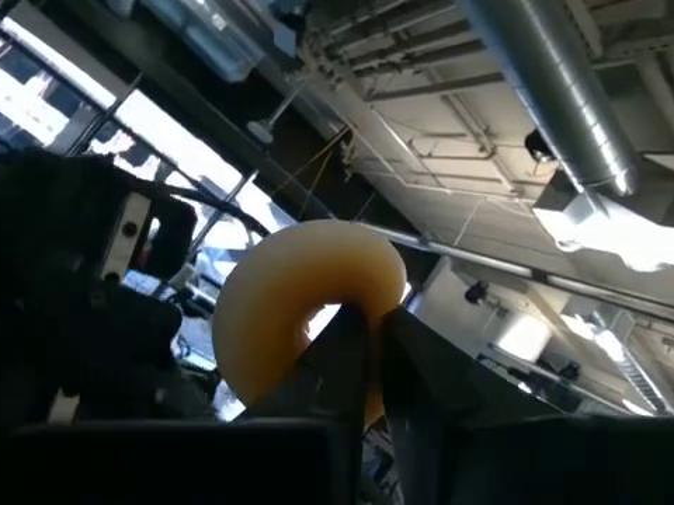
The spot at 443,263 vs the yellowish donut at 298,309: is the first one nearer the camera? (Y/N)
N.
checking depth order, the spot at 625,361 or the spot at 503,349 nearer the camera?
The spot at 625,361.
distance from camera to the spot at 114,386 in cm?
Approx. 16 cm.
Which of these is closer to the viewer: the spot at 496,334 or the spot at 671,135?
The spot at 671,135.
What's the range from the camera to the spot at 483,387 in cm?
Approx. 7 cm.
